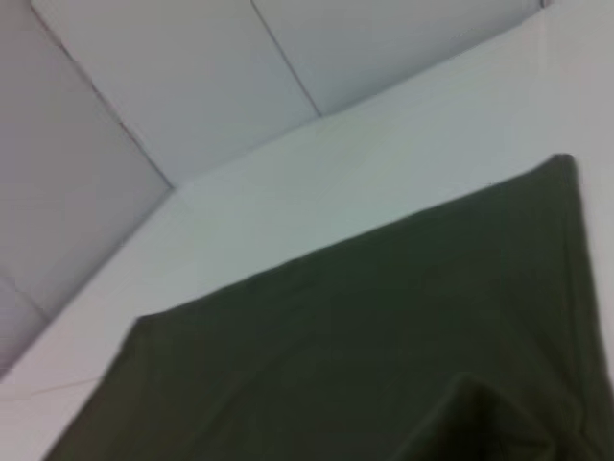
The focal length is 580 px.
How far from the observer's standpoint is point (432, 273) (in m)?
0.455

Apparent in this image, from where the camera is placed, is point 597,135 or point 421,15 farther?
point 421,15

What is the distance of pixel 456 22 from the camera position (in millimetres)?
877

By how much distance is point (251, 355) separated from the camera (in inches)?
20.02

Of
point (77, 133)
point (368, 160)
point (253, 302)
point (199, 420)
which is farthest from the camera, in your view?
point (77, 133)

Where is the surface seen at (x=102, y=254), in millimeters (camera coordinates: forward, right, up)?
(1105, -398, -43)

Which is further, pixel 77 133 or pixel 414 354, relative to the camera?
pixel 77 133

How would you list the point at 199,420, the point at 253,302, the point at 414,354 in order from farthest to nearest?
the point at 253,302
the point at 199,420
the point at 414,354

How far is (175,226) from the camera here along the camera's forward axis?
3.365 feet

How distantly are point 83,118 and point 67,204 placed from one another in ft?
0.588

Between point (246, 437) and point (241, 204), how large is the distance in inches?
20.69

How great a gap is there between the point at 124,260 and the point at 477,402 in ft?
2.862

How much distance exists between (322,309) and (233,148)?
2.350ft

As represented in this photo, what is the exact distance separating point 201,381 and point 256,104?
0.670 meters

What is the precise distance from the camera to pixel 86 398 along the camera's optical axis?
64.2cm

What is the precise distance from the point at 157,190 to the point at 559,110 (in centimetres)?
88.6

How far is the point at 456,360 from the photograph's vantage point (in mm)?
362

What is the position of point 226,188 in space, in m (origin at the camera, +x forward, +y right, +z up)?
(1.031, -0.153, 0.078)

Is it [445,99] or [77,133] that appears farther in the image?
[77,133]

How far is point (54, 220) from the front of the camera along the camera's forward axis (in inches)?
41.21

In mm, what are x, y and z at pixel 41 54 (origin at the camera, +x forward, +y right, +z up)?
(1092, -504, 332)

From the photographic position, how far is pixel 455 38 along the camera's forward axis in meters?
0.892

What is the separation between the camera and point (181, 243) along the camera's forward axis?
3.015 ft
